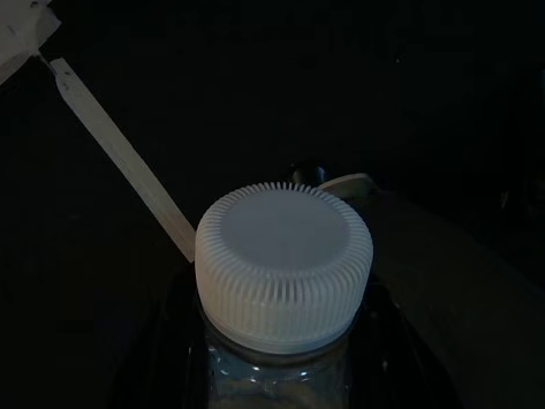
Q1. What's the distance between the white-capped bottle at x=282, y=267 and the surface at x=316, y=105 in millimetres?
A1. Just about 530 millimetres.

Q2. Between the surface at x=433, y=66 and the white-capped bottle at x=282, y=267, which is at greater depth?
A2. The farther one is the surface at x=433, y=66.

Q3. Would you say the surface at x=242, y=62 lies more than 310 millimetres from where the camera is?
A3. Yes.

Q4. Distance, the surface at x=242, y=62 to the surface at x=131, y=43 in millimetres?
A4. Roughly 136 millimetres in a straight line.

Q5. Which would the camera see as farther away: the surface at x=267, y=269 or the surface at x=104, y=219?
A5. The surface at x=104, y=219.

